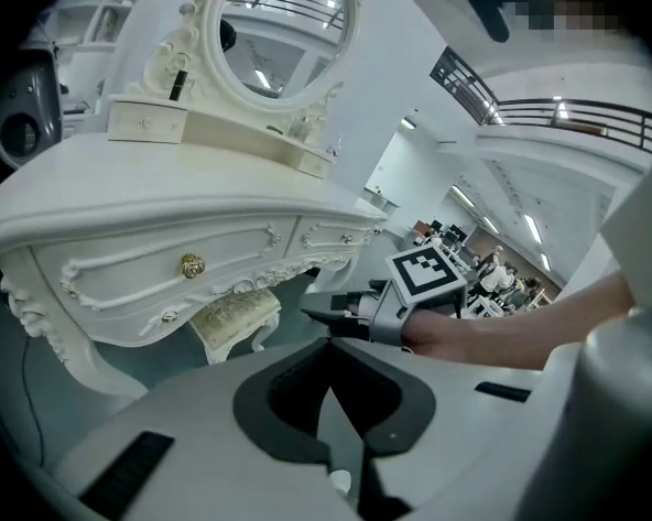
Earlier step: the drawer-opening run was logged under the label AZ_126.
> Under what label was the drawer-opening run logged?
AZ_126
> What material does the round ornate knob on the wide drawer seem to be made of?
Gold-coloured metal, possibly brass
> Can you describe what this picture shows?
A wide-angle view past a gripper shows an ornate white vanity with a mirror, a person's forearm beside a device bearing a square tag, and a large indoor space with a railed upper level behind.
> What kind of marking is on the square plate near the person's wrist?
A black-and-white blocky fiducial marker
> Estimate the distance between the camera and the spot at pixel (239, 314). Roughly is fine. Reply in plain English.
That's 0.4 m.
